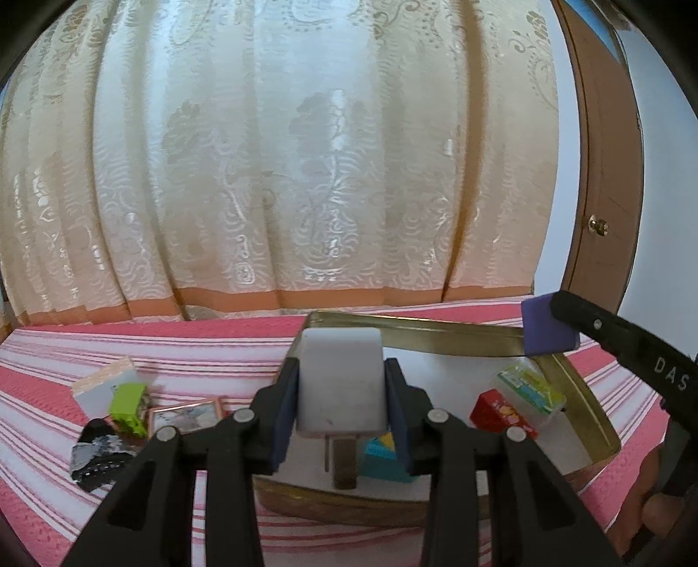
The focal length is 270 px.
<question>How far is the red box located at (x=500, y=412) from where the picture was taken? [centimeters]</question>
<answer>I'd say 17.2 cm.</answer>
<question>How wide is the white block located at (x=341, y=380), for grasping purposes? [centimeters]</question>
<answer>Probably around 3.5 cm.</answer>
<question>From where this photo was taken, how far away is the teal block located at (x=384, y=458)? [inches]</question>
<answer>Its depth is about 5.7 in.</answer>
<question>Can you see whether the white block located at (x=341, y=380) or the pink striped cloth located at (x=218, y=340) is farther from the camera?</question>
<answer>The pink striped cloth sits farther back.</answer>
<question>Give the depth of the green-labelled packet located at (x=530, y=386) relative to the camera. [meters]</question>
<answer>That's 0.199 m.</answer>
